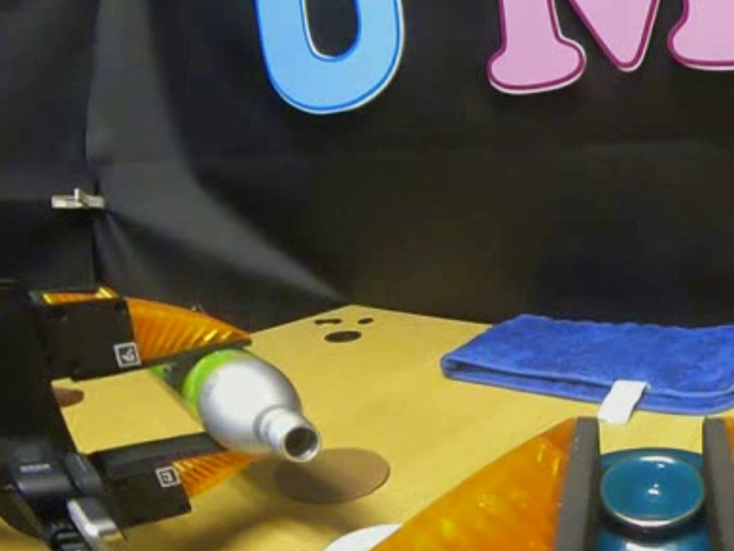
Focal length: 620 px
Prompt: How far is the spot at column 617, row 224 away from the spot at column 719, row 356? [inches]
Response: 8.4in

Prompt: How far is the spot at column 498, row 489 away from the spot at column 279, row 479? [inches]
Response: 18.3in

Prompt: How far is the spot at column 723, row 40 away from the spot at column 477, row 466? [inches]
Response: 20.6in

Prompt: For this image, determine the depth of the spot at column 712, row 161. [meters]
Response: 0.548m

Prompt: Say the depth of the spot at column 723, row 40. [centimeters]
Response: 47.9cm

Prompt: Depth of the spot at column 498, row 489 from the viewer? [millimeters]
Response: 119mm

